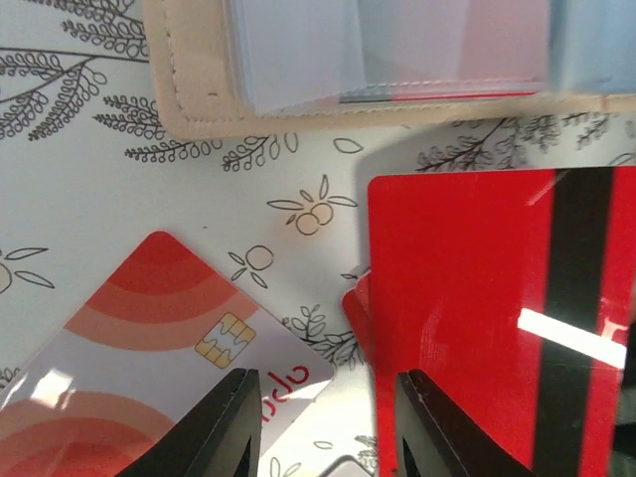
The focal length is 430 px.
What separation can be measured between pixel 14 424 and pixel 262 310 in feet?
0.179

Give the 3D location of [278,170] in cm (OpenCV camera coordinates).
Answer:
(-0.8, -1.4, 9.0)

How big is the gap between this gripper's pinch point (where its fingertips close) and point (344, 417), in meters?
0.018

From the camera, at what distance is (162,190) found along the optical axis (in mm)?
85

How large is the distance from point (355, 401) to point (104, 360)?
0.194 feet

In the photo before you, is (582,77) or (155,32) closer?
(155,32)

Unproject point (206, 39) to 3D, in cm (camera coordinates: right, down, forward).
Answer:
(-2.0, -3.5, 7.5)

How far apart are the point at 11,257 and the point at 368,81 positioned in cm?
7.4

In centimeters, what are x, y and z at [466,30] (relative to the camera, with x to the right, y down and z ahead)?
(2.7, -3.8, 7.8)

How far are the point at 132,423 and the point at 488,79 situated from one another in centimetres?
10.2

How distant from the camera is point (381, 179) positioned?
0.090m

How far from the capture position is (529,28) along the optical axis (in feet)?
0.270

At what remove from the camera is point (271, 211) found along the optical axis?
92 millimetres

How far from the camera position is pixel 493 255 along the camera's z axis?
0.090m

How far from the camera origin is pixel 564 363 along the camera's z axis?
0.095 m

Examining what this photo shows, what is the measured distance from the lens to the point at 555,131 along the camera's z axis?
10.6 centimetres

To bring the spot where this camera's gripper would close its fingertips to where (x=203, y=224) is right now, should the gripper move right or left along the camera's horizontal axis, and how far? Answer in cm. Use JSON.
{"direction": "left", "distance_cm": 2.6}

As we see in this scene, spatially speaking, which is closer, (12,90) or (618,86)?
(12,90)

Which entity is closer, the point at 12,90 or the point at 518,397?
the point at 12,90

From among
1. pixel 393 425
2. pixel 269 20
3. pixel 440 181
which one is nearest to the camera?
pixel 269 20

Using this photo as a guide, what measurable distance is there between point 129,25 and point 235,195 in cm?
3.6

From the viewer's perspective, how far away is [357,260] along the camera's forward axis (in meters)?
0.100

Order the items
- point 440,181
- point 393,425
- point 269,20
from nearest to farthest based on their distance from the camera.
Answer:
point 269,20
point 440,181
point 393,425

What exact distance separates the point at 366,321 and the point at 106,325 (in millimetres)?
56

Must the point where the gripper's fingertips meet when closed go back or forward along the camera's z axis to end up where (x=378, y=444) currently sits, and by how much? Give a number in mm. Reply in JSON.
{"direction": "forward", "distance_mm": 17}

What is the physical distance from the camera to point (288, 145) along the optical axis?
0.294 feet

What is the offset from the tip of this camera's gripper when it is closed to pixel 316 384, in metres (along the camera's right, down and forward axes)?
(-0.003, 0.001, 0.008)
